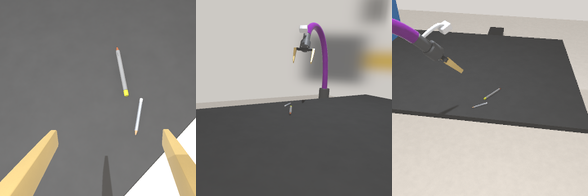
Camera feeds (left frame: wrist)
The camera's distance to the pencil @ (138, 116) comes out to 40 centimeters.
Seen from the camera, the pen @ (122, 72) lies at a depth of 44 centimeters.
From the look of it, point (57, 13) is 55 centimeters from the camera.
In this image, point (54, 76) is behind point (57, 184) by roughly 9 centimeters.
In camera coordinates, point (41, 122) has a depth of 43 centimeters.
